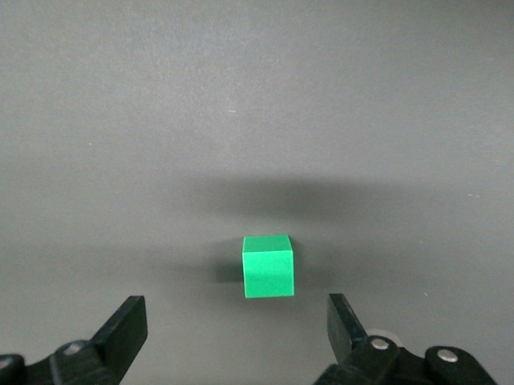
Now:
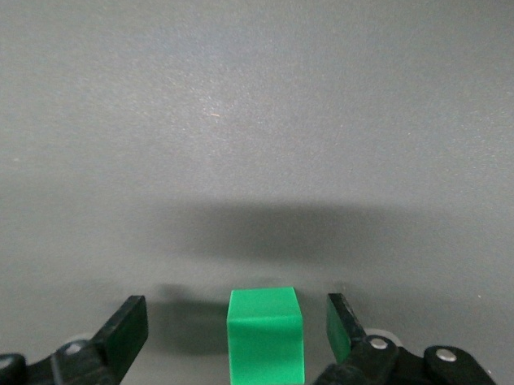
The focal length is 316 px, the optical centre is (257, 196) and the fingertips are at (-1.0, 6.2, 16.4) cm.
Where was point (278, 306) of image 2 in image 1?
[277, 245]
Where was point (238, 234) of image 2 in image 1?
[248, 198]
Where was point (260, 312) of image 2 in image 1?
[265, 248]
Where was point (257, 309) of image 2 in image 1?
[262, 246]
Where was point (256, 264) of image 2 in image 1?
[262, 218]
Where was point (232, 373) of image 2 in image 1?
[246, 286]
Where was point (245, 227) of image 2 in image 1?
[253, 192]
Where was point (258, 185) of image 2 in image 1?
[263, 162]
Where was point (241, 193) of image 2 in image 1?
[251, 168]
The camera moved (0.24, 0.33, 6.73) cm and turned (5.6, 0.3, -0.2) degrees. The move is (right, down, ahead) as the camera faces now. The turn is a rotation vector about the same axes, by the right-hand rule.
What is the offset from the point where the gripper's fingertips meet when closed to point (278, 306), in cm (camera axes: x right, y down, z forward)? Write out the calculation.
In image 1: (277, 245)
Lens distortion: small
Corrected for the turn = (277, 245) rotated by (-5.6, -0.3, 0.2) degrees = (275, 277)
Disparity in y = 277 − 306 = -29 px
Pixels from centre = 277 − 196 = 81 px
Depth = (focal length × move down − pixels from centre × move ahead) / disparity = (316 × 0.33 − 81 × 6.73) / (-29) = (104.28 − 545.13) / (-29) = -440.85 / (-29) = 15.2 cm
Right of the camera = (x − centre x) × depth / focal length = (278 − 257) × 15.2 / 316 = 1.0 cm
Down from the camera = (y − centre y) × depth / focal length = (306 − 196) × 15.2 / 316 = 5.3 cm
Offset = (right, down, depth) − fingertips = (1.0, 5.3, 15.2) − (-1.0, 6.2, 16.4) = (2.0, -0.9, -1.2) cm
Would closing now pinch that exact spot? maybe
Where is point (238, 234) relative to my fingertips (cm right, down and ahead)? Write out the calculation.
In image 1: (248, 198)
Lens distortion: small
Corrected for the turn = (248, 198) rotated by (-5.6, -0.3, 0.2) degrees = (246, 229)
Disparity in x = 246 − 238 = 8 px, too small to triangulate
Estimated depth ≈ 17.4 cm
Right of the camera = (x − centre x) × depth / focal length = (238 − 257) × 17.4 / 316 = -1.0 cm
Down from the camera = (y − centre y) × depth / focal length = (234 − 196) × 17.4 / 316 = 2.1 cm
Offset = (right, down, depth) − fingertips = (-1.0, 2.1, 17.4) − (-1.0, 6.2, 16.4) = (0.0, -4.1, 1.0) cm
Would closing now pinch that exact spot? no
